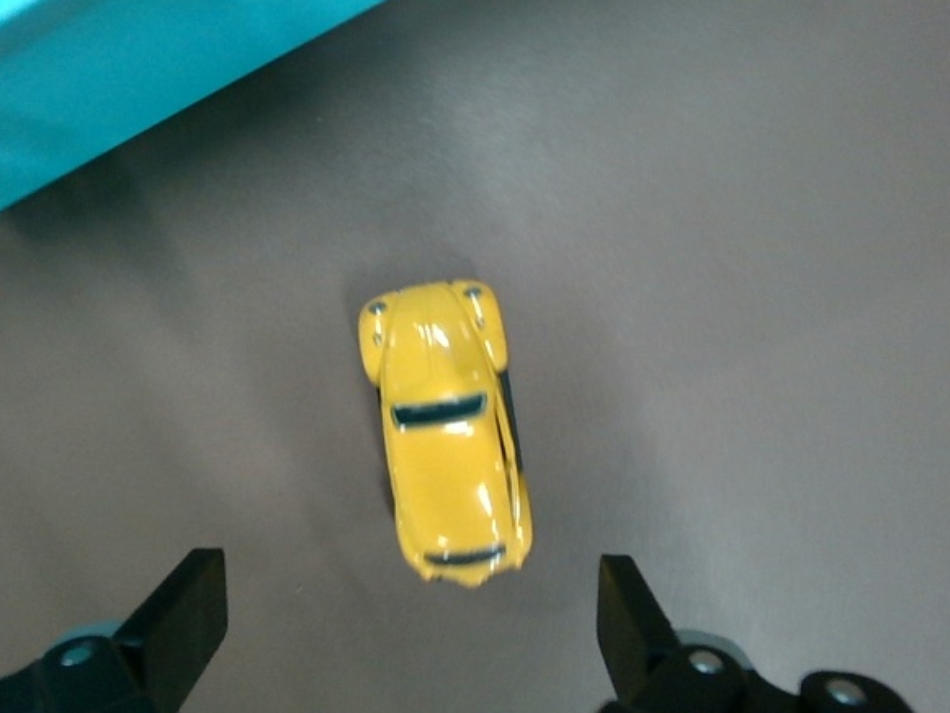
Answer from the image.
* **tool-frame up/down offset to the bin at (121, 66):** up by 13.2 cm
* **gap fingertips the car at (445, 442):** 4.8 cm
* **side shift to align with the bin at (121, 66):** left by 7.1 cm
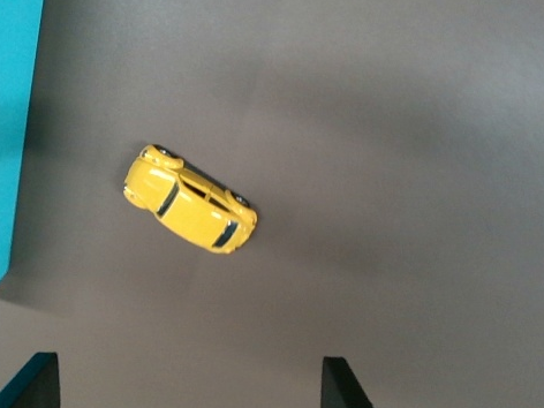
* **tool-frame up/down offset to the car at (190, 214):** up by 4.6 cm
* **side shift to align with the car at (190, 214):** left by 1.1 cm
